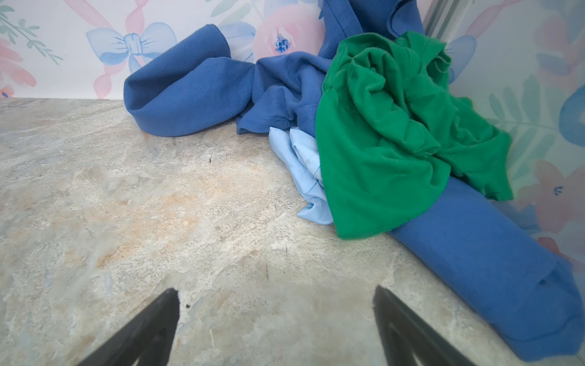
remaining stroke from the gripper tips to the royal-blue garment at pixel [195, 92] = 0.243 m
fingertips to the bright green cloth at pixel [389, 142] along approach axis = 0.136 m
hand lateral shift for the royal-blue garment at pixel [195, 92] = Left: 0.114 m
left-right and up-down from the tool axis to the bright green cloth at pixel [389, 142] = Right: 0.110 m; up: 0.028 m
